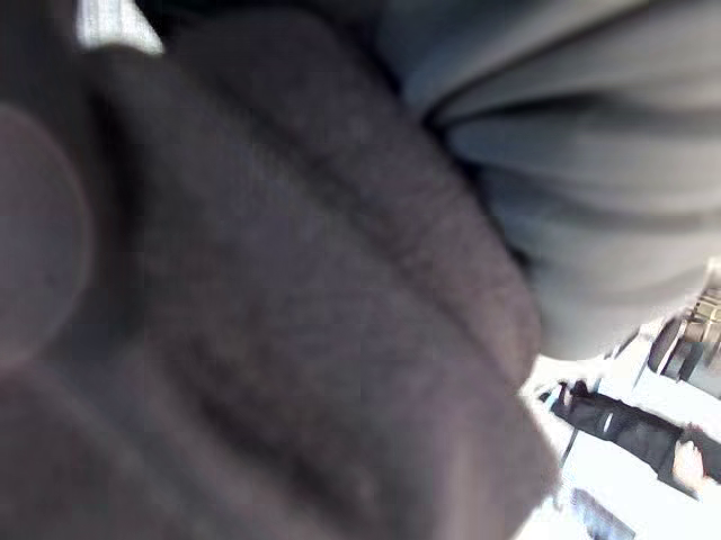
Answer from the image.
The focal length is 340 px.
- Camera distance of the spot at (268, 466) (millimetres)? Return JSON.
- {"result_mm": 65}
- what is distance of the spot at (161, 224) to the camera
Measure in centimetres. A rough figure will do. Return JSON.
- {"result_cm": 7}
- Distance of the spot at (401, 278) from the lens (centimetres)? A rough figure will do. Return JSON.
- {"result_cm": 8}
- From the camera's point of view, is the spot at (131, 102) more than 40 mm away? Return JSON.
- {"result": true}
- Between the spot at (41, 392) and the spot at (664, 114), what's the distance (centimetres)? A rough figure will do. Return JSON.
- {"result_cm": 11}
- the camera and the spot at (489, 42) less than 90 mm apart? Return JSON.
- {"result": true}
